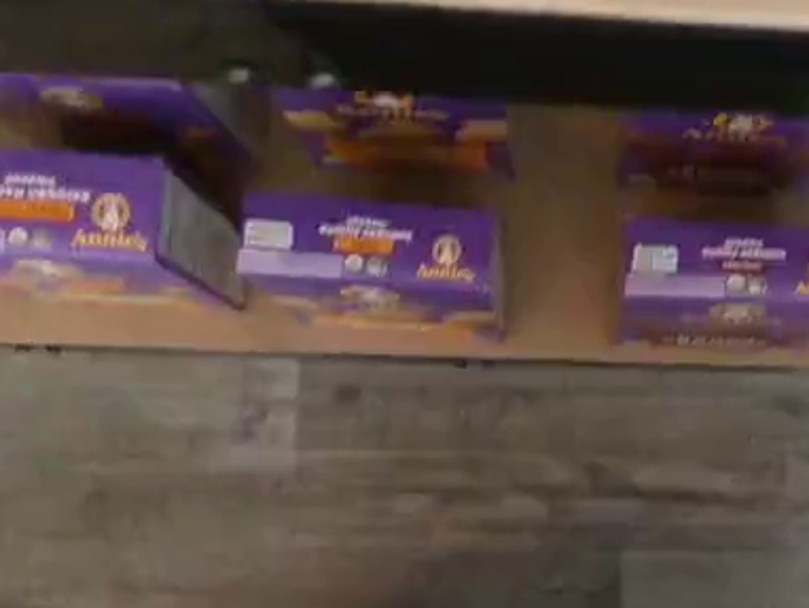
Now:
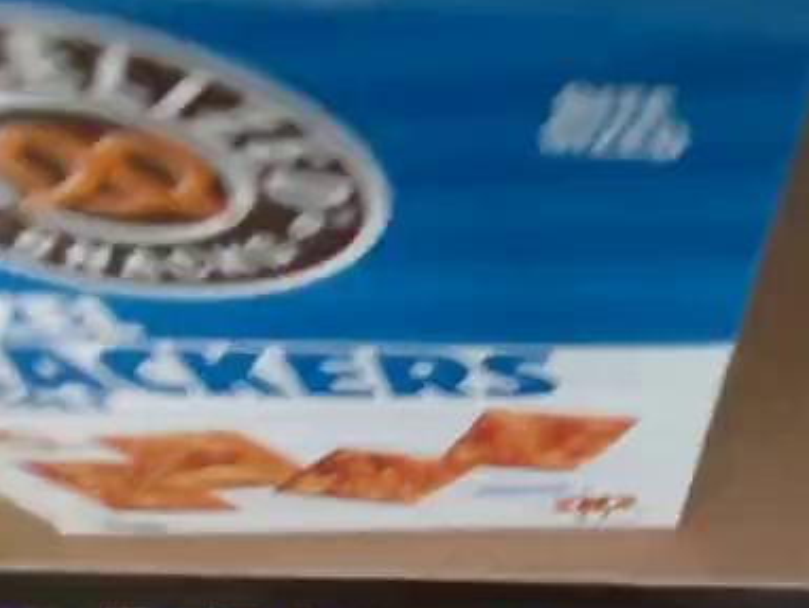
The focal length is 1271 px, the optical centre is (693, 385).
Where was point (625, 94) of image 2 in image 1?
out of view
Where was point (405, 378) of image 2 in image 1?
out of view
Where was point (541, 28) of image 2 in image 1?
out of view
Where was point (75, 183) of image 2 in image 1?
out of view
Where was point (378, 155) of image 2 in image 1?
out of view
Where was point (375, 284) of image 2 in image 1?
out of view
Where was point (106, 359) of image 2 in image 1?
out of view
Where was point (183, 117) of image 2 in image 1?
out of view
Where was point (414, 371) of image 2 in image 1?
out of view
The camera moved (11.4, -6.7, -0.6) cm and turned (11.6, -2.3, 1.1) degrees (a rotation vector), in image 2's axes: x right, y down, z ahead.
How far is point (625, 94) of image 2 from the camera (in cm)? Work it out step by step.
In image 1: out of view, so can't triangulate
Estimated depth ≈ 11.4 cm
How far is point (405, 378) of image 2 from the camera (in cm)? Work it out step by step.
In image 1: out of view, so can't triangulate
Estimated depth ≈ 18.8 cm
